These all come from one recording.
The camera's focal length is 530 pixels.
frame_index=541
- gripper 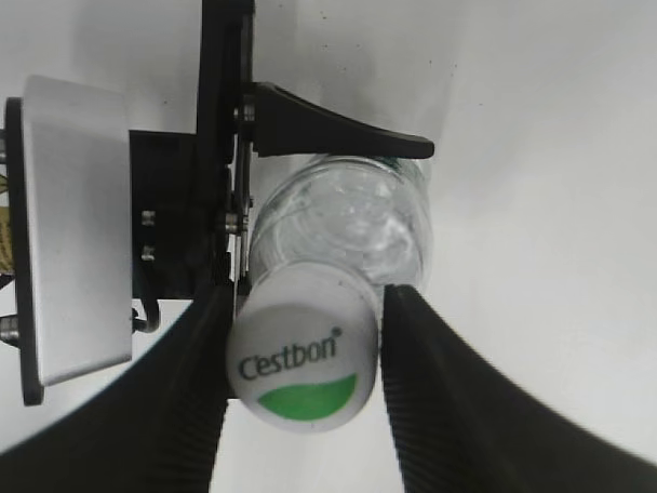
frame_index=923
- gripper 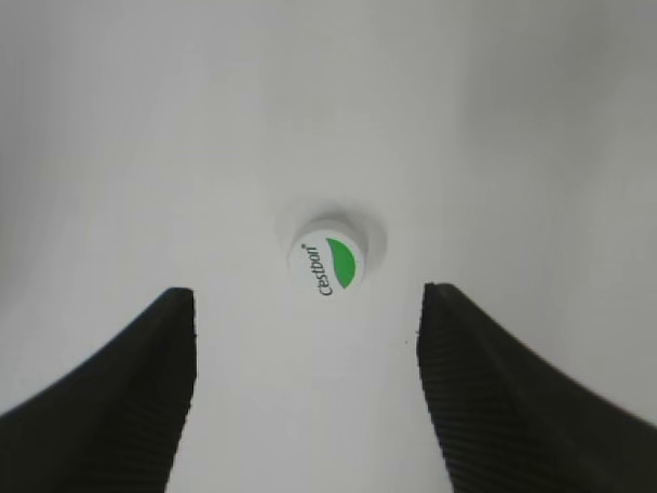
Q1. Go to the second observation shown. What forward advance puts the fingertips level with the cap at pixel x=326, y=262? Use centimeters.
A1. 7.7 cm

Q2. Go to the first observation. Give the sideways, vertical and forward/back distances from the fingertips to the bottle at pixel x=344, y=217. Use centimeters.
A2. right 1.1 cm; up 0.9 cm; forward 3.7 cm

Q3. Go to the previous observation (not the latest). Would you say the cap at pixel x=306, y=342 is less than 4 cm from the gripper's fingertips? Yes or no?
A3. yes

